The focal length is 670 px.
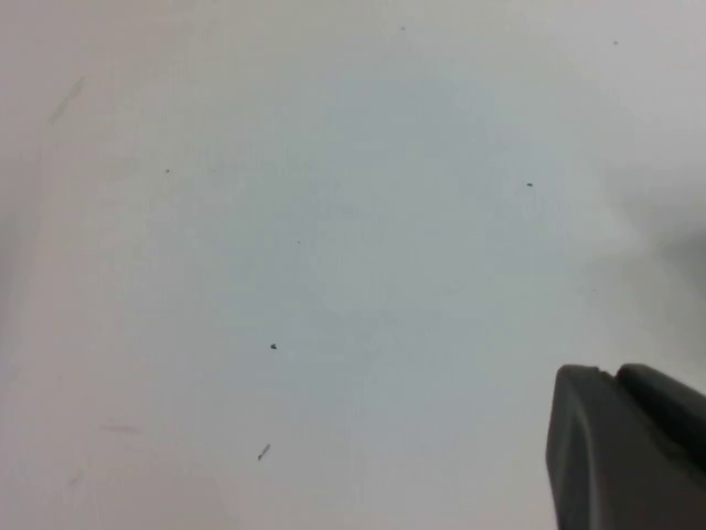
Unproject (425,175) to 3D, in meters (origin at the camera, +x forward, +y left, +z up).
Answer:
(0.377, -0.039, 0.054)

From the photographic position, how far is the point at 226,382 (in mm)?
301

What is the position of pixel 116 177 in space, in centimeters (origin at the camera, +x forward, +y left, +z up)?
(40.5, 14.3, 5.7)

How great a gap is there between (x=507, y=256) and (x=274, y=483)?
0.153 m

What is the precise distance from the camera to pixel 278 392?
294 mm

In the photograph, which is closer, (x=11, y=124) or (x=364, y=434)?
(x=364, y=434)

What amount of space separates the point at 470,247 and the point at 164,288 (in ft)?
0.512

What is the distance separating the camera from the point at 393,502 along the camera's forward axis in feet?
0.833

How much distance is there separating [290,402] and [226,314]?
6.2 centimetres

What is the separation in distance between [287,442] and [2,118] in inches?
12.42

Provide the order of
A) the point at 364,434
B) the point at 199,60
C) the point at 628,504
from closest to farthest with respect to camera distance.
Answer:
1. the point at 628,504
2. the point at 364,434
3. the point at 199,60

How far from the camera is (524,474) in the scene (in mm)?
254

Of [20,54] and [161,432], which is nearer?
[161,432]

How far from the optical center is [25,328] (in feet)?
1.102

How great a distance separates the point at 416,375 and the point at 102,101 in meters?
0.301

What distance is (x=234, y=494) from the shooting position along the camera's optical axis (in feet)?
0.871

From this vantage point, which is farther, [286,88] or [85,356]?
[286,88]

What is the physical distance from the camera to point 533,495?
9.80 inches

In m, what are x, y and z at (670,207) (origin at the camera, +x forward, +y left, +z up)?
(0.332, -0.154, 0.032)

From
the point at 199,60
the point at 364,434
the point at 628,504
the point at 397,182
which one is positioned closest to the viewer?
the point at 628,504

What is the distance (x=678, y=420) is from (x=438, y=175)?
0.291 m

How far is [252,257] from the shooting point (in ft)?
1.150

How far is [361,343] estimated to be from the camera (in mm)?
306
